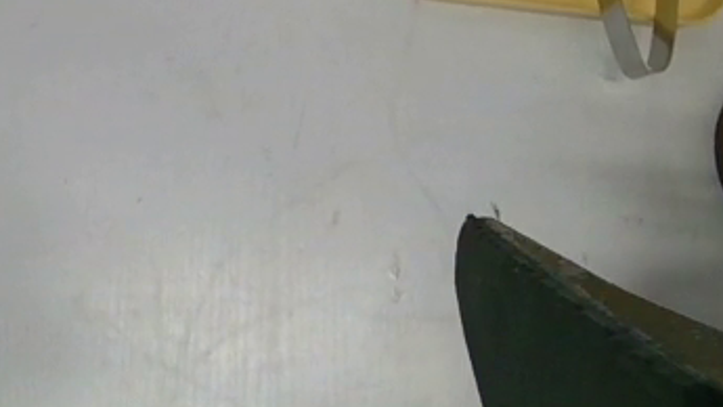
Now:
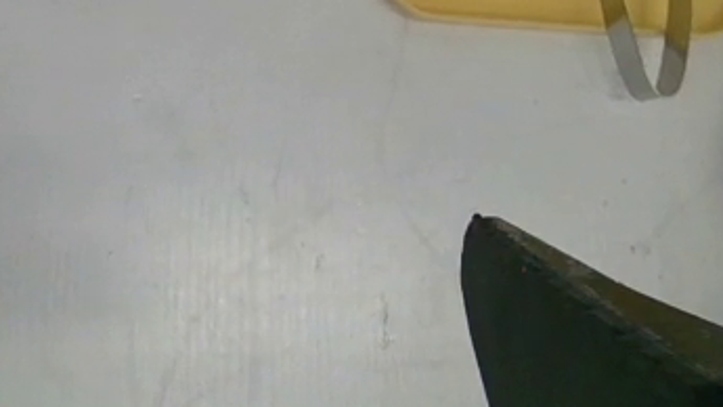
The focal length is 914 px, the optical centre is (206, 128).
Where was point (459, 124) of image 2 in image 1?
[466, 96]
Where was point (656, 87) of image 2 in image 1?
[648, 65]
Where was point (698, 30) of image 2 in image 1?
[684, 18]
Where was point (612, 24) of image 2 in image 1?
[607, 9]
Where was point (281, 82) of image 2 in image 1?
[302, 50]
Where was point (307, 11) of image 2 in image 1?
out of view
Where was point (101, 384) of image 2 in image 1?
[129, 325]
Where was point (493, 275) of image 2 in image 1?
on the gripper
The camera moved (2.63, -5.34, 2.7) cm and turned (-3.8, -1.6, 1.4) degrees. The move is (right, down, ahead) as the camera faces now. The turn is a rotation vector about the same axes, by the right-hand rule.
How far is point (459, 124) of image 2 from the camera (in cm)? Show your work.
Same point in image 1: (466, 96)
Lens distortion: small
Corrected for the turn = (466, 96) rotated by (3.8, 1.6, -1.4) degrees = (494, 28)
Shift in y = 28 - 124 = -96 px
Pixels from centre = 28 - 128 = -100 px
Depth = (focal length * move down - pixels from centre * move ahead) / shift = (914 * (-5.34) - (-100) * 2.7) / (-96) = (-4880.76 - (-270)) / (-96) = -4610.76 / (-96) = 48.0 cm
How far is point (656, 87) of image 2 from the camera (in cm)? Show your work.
Same point in image 1: (648, 65)
Lens distortion: small
Corrected for the turn = (648, 65) rotated by (3.8, 1.6, -1.4) degrees = (681, -9)
Shift in y = -9 - 87 = -96 px
Pixels from centre = -9 - 128 = -137 px
Depth = (focal length * move down - pixels from centre * move ahead) / shift = (914 * (-5.34) - (-137) * 2.7) / (-96) = (-4880.76 - (-369.9)) / (-96) = -4510.86 / (-96) = 47.0 cm
